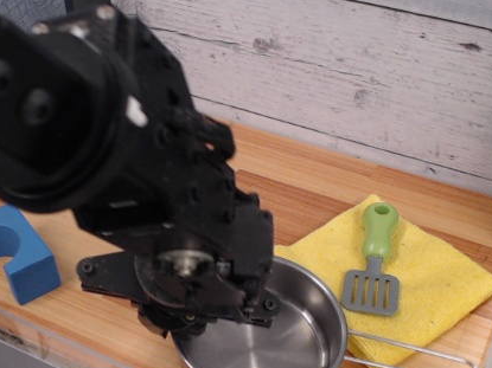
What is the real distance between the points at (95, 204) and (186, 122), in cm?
3.8
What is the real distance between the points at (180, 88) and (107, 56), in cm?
4.4
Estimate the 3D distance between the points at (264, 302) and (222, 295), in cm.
8.0
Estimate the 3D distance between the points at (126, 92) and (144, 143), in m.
0.02
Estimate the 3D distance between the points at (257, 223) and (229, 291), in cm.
3.1
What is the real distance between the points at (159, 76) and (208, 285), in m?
0.09
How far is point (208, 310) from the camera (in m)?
0.36
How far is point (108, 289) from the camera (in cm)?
35.7
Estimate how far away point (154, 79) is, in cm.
20.8
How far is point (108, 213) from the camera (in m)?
0.23
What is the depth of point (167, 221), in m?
0.22
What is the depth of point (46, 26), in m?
0.20
